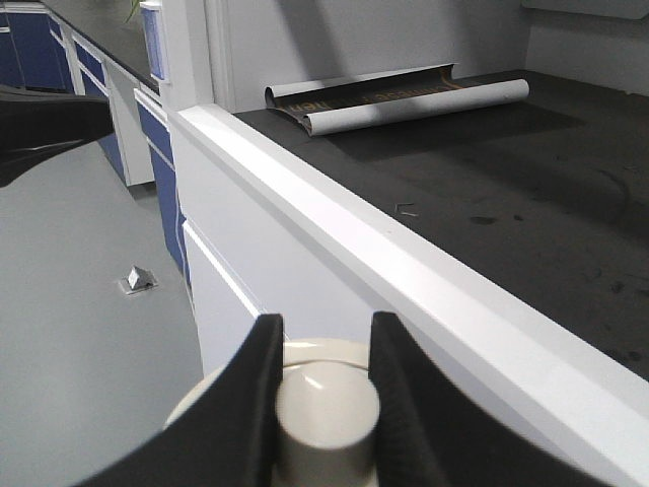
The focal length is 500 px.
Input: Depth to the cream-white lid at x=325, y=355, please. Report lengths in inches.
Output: Somewhere near 4.6 inches.
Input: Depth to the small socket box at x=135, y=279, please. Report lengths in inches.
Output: Somewhere near 71.3 inches.
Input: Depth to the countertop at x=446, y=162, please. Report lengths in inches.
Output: Somewhere near 25.5 inches.
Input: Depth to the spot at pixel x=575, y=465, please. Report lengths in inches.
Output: Somewhere near 11.1 inches.
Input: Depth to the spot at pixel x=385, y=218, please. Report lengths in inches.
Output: Somewhere near 18.3 inches.
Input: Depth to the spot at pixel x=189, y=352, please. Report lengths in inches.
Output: Somewhere near 59.7 inches.
